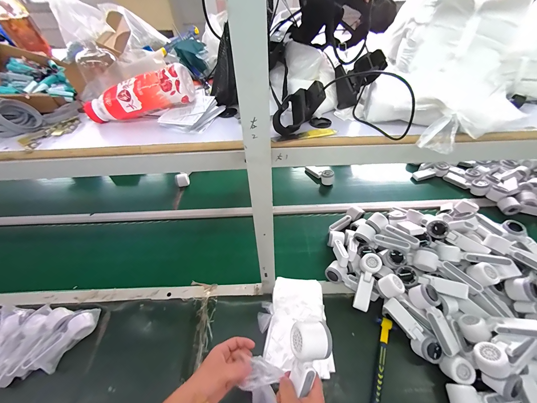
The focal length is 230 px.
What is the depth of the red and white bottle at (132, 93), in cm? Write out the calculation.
Edges: (83, 110), (192, 79)
Real size ≈ 20.9 cm
Apparent size = √((192 − 83)² + (110 − 79)²) = 113 px
Depth = focal length × real size ÷ apparent size = 230 × 20.9 ÷ 113 = 42.5 cm
